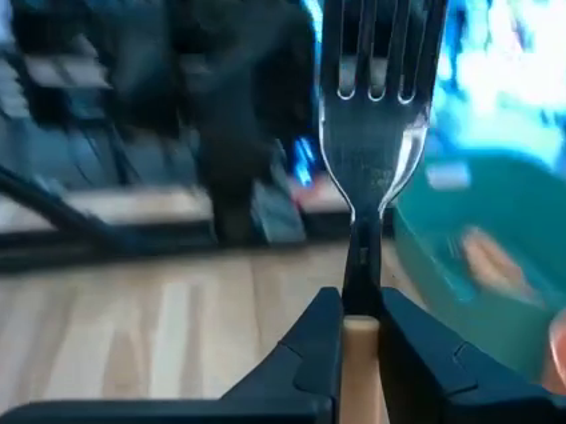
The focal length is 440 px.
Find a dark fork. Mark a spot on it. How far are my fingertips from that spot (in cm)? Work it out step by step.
Where the fingertips would meet: pixel (368, 313), depth ≈ 10.9 cm
Dark fork: pixel (374, 119), depth ≈ 9.7 cm
Ahead = object depth − fingertip depth = 9.7 − 10.9 = -1.2 cm
Right of the fingertips ≈ 0.0 cm
Down from the fingertips ≈ -4.5 cm
Straight-line distance = √(ahead² + right² + down²) = √((-1.2)² + 0.0² + (-4.5)²) = 4.7 cm
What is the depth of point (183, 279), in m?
0.496
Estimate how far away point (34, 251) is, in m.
0.502
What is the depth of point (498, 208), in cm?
56.4
